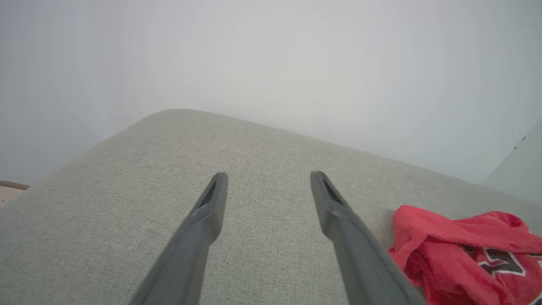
How far is the spot at x=106, y=49 from where the picture was taken?
(a) 30.1 cm (b) 54.2 cm
(b) 54.2 cm
For the log: distance between the spot at x=279, y=219 and the spot at x=494, y=200?
(a) 10.4 cm (b) 20.4 cm (c) 78.1 cm (d) 39.9 cm
(d) 39.9 cm
the spot at x=494, y=200 vs the spot at x=76, y=164, which is further away
(a) the spot at x=494, y=200 (b) the spot at x=76, y=164
(a) the spot at x=494, y=200
